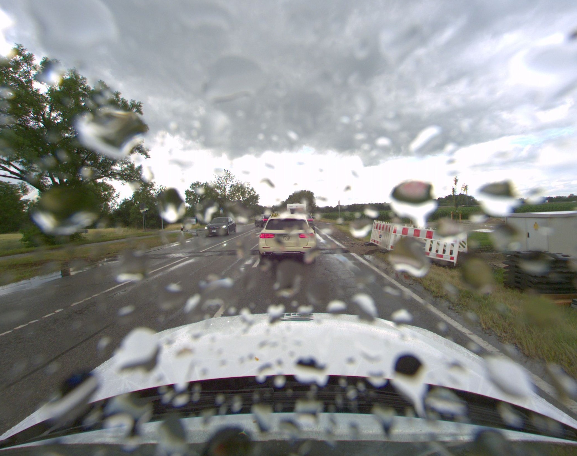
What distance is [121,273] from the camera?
7.68 meters

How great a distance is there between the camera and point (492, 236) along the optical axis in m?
16.7

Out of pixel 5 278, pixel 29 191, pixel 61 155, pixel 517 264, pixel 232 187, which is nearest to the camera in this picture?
pixel 517 264

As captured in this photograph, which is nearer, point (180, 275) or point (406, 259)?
point (180, 275)

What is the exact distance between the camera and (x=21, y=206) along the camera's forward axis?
5863 cm

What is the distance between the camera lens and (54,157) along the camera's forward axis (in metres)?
18.3

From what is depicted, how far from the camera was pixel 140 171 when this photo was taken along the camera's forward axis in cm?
2303

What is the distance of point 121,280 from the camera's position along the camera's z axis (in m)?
6.66

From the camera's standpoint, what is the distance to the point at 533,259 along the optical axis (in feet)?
18.8

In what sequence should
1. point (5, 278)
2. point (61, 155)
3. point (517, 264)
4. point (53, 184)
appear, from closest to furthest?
1. point (517, 264)
2. point (5, 278)
3. point (61, 155)
4. point (53, 184)

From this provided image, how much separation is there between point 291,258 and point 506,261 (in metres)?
5.25

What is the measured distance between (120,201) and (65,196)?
59.1 meters

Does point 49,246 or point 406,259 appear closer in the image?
point 406,259

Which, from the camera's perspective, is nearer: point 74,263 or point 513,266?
point 513,266

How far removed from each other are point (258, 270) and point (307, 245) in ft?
5.07

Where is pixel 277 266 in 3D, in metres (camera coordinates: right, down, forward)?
(-0.32, 1.08, 7.79)

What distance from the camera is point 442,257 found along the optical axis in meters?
8.61

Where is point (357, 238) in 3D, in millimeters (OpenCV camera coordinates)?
(3975, 582, 15733)

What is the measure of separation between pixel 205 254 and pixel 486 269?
31.4 ft

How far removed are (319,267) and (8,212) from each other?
79.0 meters

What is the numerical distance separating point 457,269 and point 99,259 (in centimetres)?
1266

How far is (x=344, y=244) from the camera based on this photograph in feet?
40.5

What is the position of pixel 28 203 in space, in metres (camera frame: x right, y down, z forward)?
(-58.06, -5.43, 59.52)
